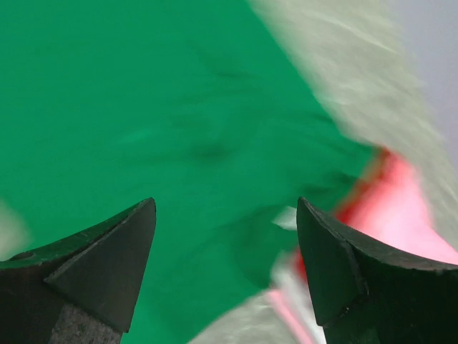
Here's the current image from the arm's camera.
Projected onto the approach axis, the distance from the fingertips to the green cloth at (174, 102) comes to 7.1 inches.
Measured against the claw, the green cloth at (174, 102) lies left.
